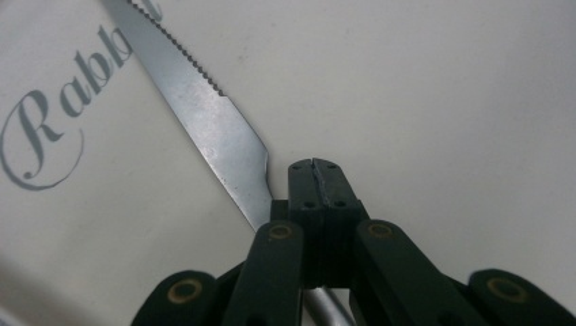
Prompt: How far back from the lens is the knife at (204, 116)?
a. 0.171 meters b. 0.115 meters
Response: b

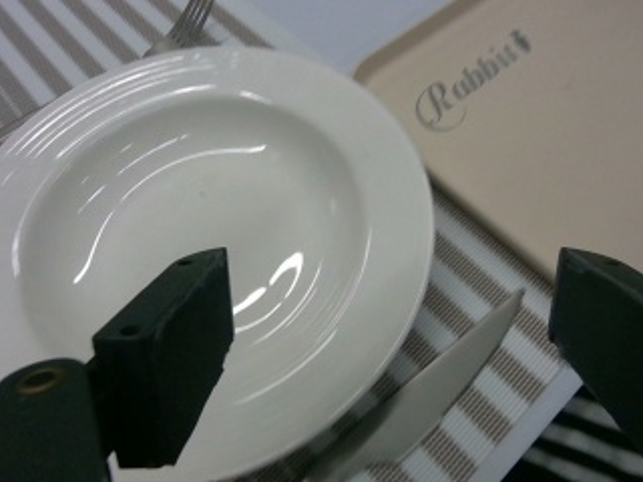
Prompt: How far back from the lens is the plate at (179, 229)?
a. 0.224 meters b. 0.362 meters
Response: a

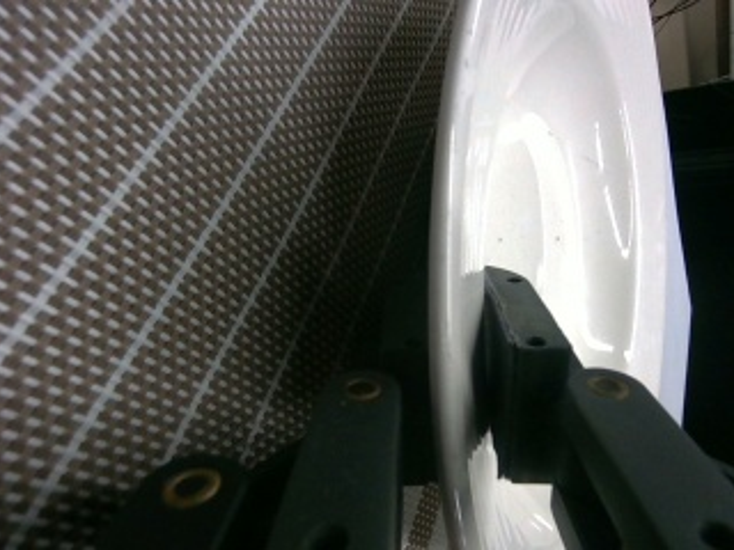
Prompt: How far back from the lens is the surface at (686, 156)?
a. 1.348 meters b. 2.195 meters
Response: a

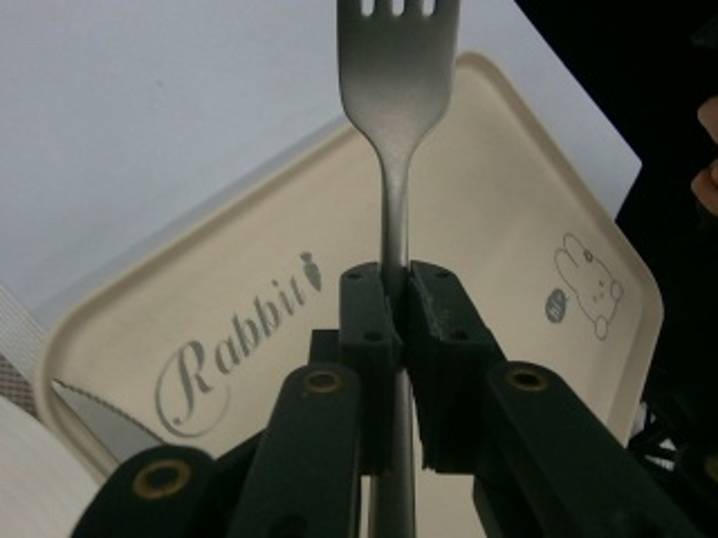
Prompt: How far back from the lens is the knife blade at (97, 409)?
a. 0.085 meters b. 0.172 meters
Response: b

